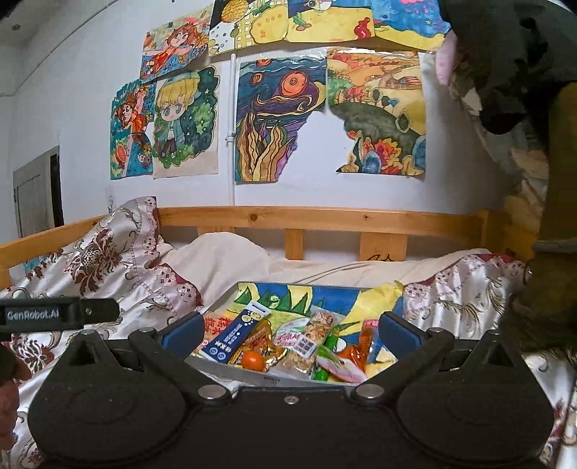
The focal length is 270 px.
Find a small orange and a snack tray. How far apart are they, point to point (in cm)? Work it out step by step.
Small orange: pixel (252, 360), depth ~ 34.8 cm
Snack tray: pixel (231, 373), depth ~ 35.8 cm
Offset across the image ~ 4.5 cm
Depth offset = 35.8 - 34.8 = 1.0 cm
Straight-line distance = sqrt(offset across the image**2 + depth offset**2) = sqrt(4.5**2 + 1.0**2) = 4.6 cm
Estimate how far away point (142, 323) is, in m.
0.44
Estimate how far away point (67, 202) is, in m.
0.97
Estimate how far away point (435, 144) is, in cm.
59.7
